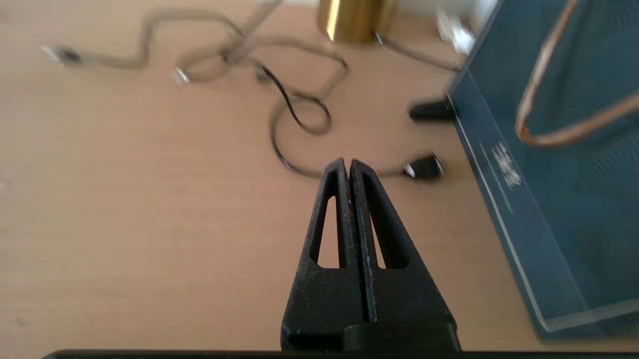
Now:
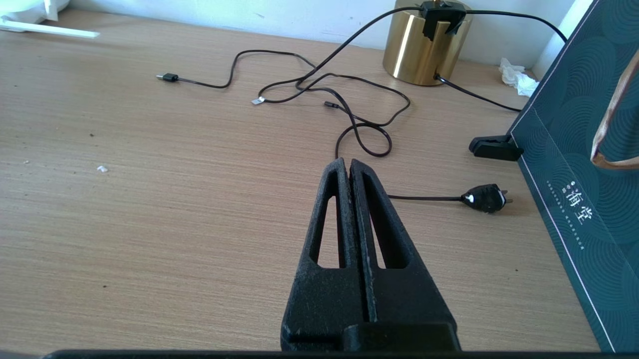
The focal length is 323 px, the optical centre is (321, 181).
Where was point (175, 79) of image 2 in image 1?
[76, 55]
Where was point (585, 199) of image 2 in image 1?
[515, 167]
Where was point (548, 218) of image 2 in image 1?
[482, 182]
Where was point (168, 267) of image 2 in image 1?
[95, 284]
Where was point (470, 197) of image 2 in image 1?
[410, 169]
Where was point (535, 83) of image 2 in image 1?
[471, 39]
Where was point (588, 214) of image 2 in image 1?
[518, 181]
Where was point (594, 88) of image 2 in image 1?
[522, 53]
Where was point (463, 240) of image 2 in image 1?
[404, 213]
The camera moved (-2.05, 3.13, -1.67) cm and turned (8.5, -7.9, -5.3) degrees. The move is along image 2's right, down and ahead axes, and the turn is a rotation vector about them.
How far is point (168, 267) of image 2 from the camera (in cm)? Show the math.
In image 1: (95, 284)
Lens distortion: small
With the camera's turn undone = (95, 284) rotated by (-8.5, 7.9, 5.3) degrees = (136, 309)
Shift in y = 309 − 267 = 42 px
Pixels from centre = 309 − 181 = 128 px
Depth = (focal length × move down − pixels from centre × move ahead) / shift = (323 × 3.13 − 128 × (-1.67)) / 42 = (1010.99 − (-213.76)) / 42 = 1224.75 / 42 = 29.2 cm
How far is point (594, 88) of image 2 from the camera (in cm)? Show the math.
In image 1: (522, 53)
Lens distortion: small
With the camera's turn undone = (522, 53) rotated by (-8.5, 7.9, 5.3) degrees = (589, 117)
Shift in y = 117 − 88 = 29 px
Pixels from centre = 117 − 181 = -64 px
Depth = (focal length × move down − pixels from centre × move ahead) / shift = (323 × 3.13 − (-64) × (-1.67)) / 29 = (1010.99 − 106.88) / 29 = 904.11 / 29 = 31.2 cm
